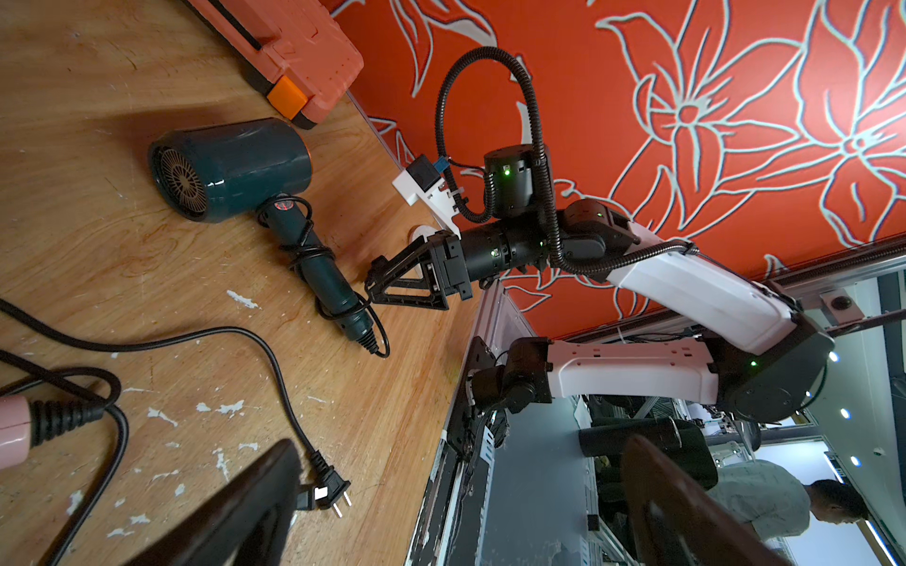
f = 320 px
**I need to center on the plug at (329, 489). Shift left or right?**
left

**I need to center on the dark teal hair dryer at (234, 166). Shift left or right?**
left

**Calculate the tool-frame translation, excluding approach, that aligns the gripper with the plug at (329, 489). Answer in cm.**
11.8 cm left, then 20.6 cm down

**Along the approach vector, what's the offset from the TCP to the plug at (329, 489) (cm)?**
11.2 cm

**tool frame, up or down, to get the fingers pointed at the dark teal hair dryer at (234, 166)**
up

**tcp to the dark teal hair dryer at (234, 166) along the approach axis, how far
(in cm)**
21.9 cm

